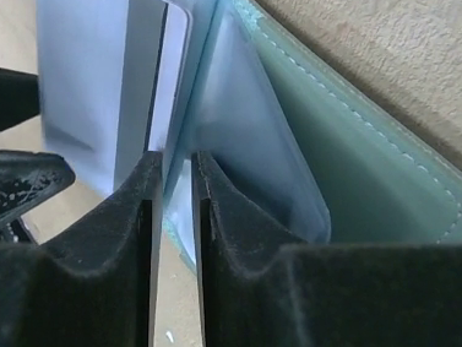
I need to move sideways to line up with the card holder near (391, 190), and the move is 4.4cm to the right.
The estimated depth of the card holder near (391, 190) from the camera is 9.6cm.
